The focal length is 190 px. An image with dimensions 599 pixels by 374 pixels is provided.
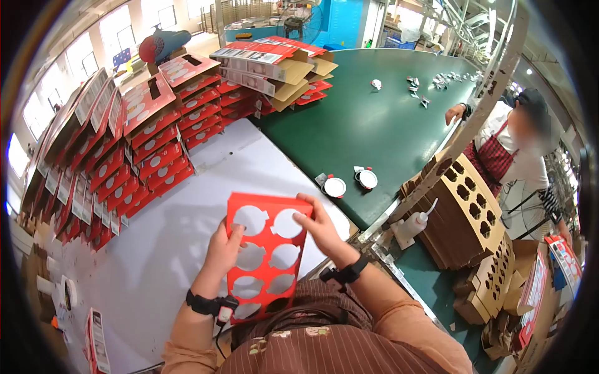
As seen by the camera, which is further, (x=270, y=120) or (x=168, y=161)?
(x=270, y=120)

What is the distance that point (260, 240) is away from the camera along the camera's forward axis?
1.242 feet

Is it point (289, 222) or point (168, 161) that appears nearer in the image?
point (289, 222)

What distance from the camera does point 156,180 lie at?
0.565 m

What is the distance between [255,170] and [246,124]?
28.3cm

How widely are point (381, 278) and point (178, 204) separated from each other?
0.695 meters

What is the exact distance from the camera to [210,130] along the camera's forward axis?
29.10 inches

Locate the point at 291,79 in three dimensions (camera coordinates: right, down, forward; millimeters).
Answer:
(-31, -400, 596)

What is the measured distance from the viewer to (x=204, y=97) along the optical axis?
1.888 ft

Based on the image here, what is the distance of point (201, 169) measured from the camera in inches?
28.08

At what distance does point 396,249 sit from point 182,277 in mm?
717

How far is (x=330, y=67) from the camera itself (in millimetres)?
745

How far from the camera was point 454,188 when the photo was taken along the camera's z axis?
461 mm

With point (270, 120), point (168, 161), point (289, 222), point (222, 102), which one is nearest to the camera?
point (289, 222)

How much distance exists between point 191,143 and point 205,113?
0.534ft

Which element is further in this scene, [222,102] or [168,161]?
[222,102]

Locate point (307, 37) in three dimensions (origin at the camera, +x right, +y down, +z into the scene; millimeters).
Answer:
(84, -1794, 1674)

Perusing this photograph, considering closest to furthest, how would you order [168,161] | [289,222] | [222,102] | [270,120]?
[289,222] < [168,161] < [222,102] < [270,120]

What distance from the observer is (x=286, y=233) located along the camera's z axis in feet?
1.285

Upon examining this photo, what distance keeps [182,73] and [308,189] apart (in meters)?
0.623

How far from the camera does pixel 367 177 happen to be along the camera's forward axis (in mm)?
675

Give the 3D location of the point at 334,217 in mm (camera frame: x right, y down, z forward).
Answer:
(113, 83, 621)

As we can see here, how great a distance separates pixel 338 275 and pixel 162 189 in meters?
0.670
